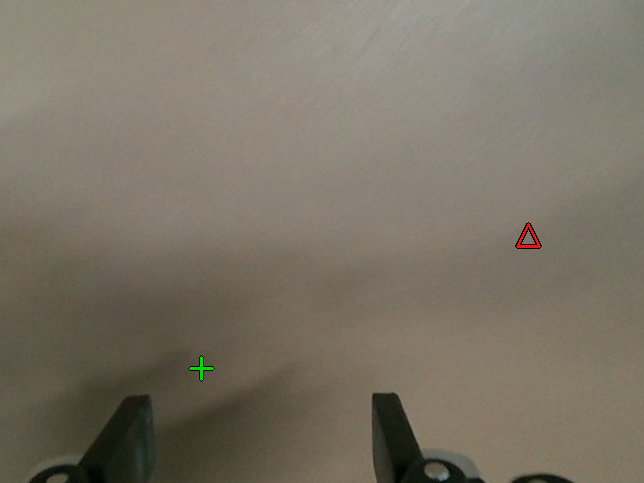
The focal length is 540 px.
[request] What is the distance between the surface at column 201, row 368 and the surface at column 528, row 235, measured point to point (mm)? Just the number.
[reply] 164
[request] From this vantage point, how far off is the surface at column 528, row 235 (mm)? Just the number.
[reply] 253
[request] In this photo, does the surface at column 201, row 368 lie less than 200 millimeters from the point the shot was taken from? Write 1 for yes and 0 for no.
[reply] 0
